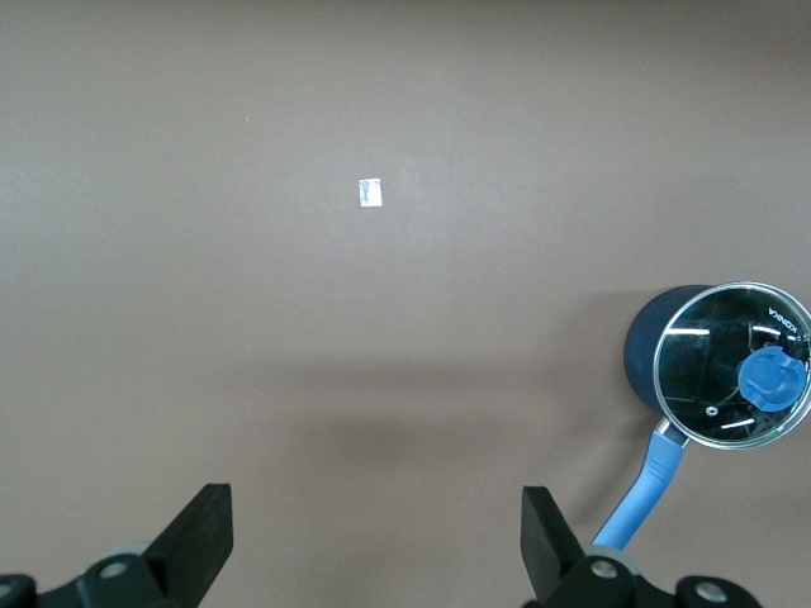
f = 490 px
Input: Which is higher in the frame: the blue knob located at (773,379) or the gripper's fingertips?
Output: the blue knob located at (773,379)
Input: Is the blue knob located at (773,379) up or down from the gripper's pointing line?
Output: down
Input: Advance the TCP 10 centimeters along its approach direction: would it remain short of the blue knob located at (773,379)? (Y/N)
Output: Y
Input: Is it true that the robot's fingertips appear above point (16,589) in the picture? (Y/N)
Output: Y
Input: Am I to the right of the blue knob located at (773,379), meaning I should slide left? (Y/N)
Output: N
